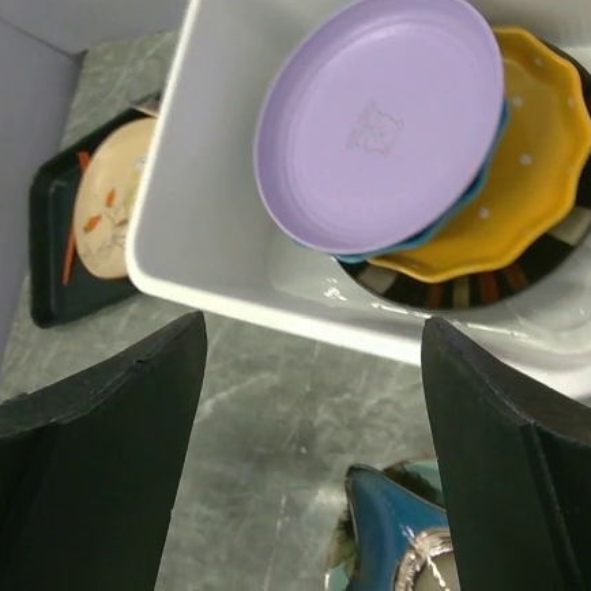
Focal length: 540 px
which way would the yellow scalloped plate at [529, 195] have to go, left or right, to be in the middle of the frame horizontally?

left

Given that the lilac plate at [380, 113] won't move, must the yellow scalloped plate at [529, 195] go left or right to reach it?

left

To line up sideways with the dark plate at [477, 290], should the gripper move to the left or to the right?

right

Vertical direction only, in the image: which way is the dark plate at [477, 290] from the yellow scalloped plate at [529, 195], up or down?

down

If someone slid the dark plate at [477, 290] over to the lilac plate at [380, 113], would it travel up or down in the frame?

up

